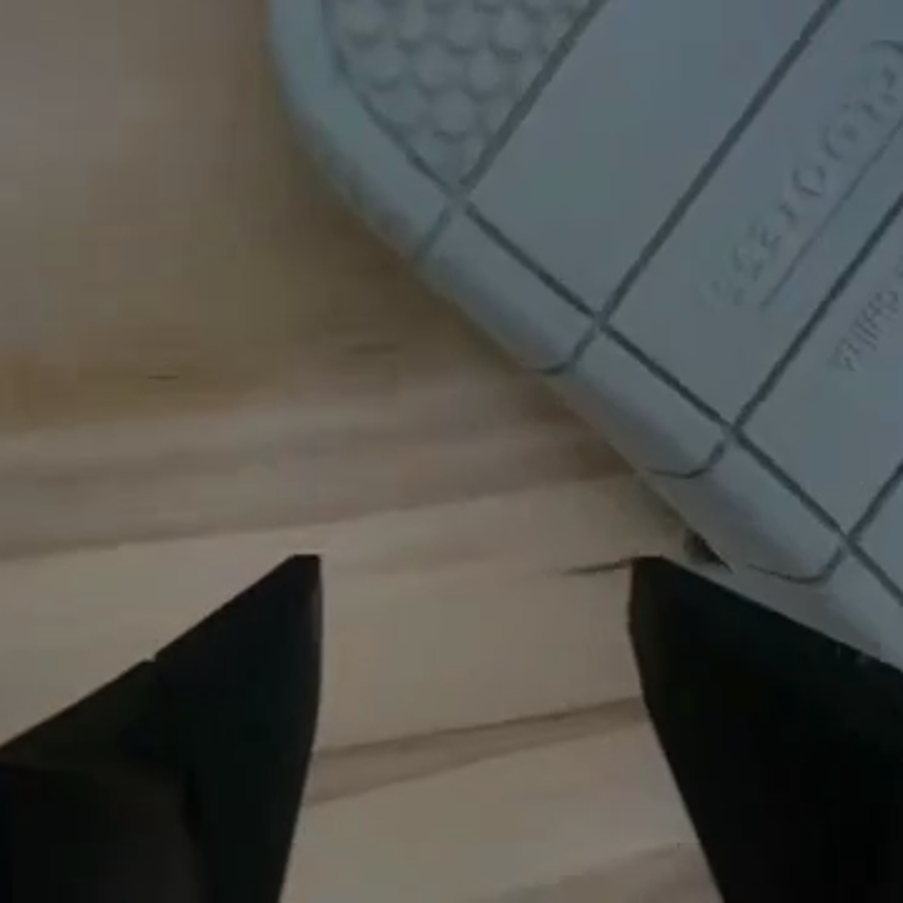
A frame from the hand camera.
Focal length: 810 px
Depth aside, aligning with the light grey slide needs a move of 0.05 metres right and 0.05 metres up.
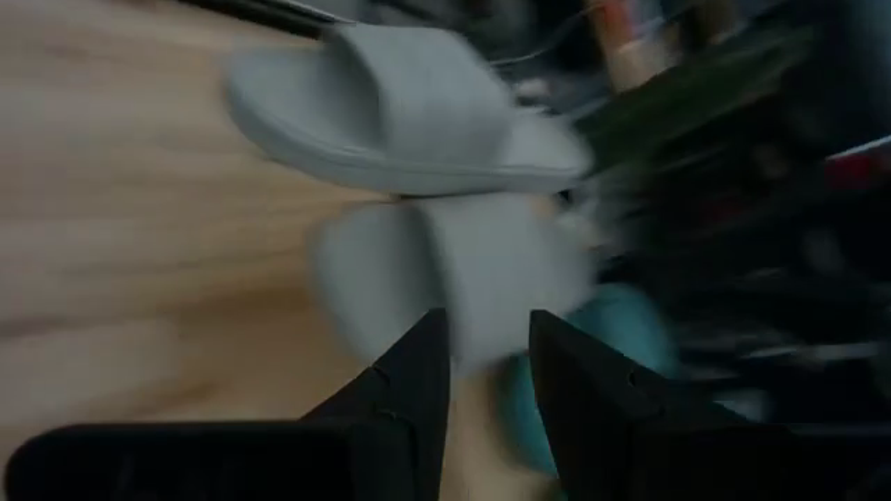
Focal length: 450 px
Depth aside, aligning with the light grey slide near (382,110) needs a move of 0.05 metres left and 0.05 metres up.
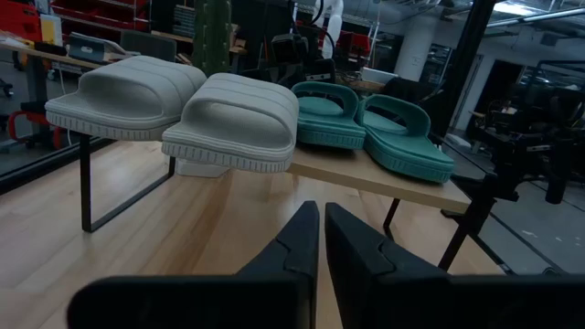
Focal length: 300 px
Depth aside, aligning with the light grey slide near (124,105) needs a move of 0.16 metres left and 0.02 metres up.
